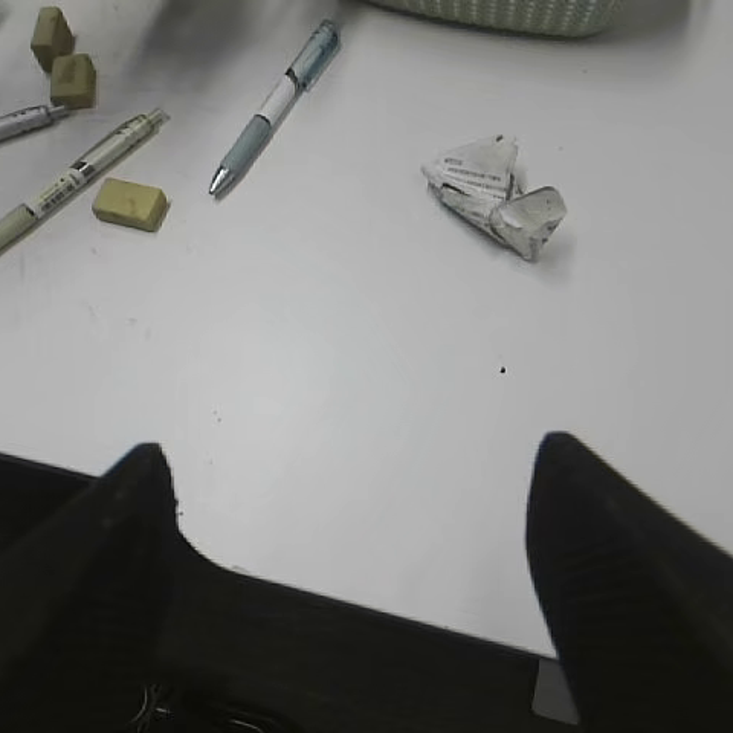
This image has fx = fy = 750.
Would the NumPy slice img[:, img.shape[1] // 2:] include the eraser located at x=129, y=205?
No.
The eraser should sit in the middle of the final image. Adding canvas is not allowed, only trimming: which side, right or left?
Right.
